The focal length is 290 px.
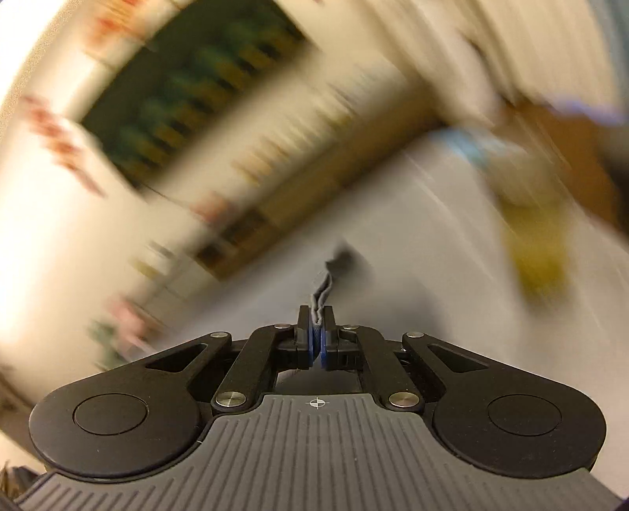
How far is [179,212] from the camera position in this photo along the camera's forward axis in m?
1.79

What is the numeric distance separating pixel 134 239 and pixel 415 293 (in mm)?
2102

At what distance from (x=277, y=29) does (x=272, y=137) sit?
0.68 meters

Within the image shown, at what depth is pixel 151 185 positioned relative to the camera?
1.59m

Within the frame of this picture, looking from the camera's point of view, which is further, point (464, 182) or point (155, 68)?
point (155, 68)

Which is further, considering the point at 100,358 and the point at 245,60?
the point at 100,358

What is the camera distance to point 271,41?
129.6cm

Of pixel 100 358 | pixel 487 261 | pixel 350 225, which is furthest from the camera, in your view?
pixel 100 358

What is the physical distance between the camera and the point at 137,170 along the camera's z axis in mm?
1502

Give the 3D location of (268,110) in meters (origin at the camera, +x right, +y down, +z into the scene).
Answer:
(-0.319, -0.850, 1.578)

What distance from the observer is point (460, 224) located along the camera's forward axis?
0.36 meters

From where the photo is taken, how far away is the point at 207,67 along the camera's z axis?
130.2 cm

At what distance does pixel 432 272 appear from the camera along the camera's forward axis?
13.40 inches

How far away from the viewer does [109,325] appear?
2.14 meters

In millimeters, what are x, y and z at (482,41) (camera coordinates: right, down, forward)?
(919, -1210, 1146)

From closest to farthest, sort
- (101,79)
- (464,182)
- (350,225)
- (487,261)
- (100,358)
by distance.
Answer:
(487,261) < (464,182) < (350,225) < (101,79) < (100,358)

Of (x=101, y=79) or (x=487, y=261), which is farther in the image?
(x=101, y=79)

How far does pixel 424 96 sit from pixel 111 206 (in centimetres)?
214.4

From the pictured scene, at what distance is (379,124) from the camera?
141.1 centimetres

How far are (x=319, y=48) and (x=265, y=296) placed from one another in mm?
1571

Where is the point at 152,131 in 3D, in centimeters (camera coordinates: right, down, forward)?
(-100.3, -71.5, 141.1)

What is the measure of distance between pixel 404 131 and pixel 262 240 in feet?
3.29

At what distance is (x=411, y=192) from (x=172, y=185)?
1682mm
